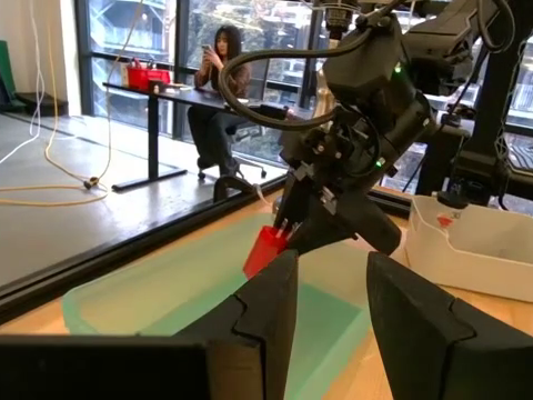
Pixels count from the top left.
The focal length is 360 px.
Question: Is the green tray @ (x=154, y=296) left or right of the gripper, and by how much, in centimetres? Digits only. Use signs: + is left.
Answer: +15

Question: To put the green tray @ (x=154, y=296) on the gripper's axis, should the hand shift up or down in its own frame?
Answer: down

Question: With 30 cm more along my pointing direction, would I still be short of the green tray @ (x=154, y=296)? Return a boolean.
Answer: False

